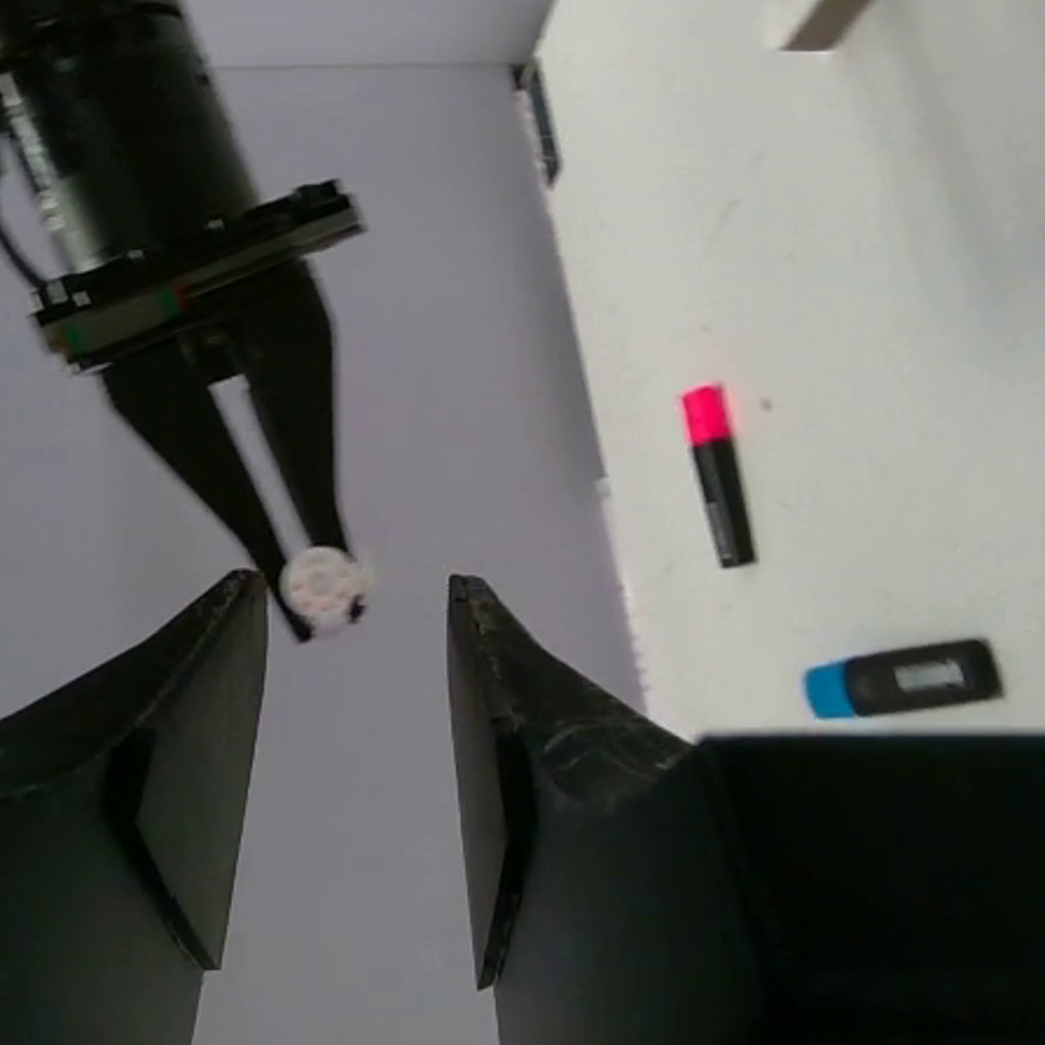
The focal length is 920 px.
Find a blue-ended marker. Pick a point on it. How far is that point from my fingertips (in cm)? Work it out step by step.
Where the fingertips would meet: at (353, 596), depth ≈ 14.9 cm
Blue-ended marker: at (931, 676), depth ≈ 37.0 cm
Forward = object depth − fingertip depth = 37.0 − 14.9 = 22.1 cm
Right of the fingertips ≈ 22.7 cm
Down from the fingertips ≈ 5.8 cm
Distance = √(forward² + right² + down²) = √(22.1² + 22.7² + 5.8²) = 32.2 cm
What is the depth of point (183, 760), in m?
0.102
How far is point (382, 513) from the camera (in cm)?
70.8
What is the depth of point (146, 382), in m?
0.210
